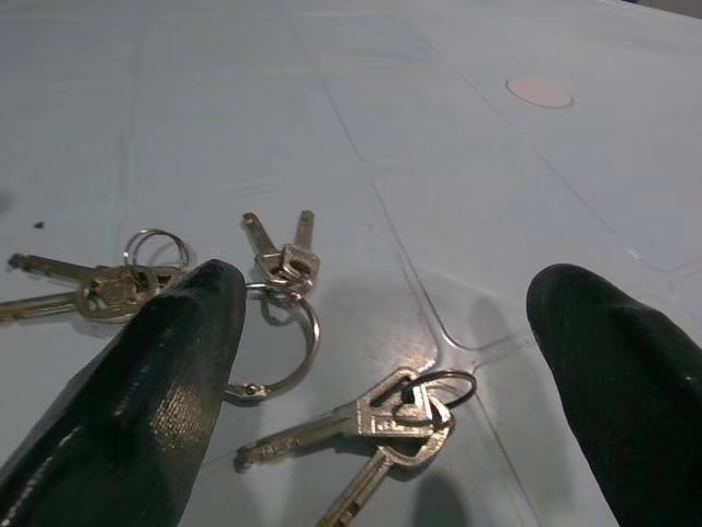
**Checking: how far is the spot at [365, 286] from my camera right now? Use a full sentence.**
The depth of the spot at [365, 286] is 156 millimetres.

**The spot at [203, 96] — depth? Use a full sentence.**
The distance between the camera and the spot at [203, 96] comes out to 236 millimetres.

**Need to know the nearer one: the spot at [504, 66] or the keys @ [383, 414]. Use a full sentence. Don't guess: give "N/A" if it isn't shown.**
The nearer to the camera, of the spot at [504, 66] and the keys @ [383, 414], is the keys @ [383, 414].

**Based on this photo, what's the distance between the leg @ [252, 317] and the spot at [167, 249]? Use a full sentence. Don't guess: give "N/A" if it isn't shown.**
N/A

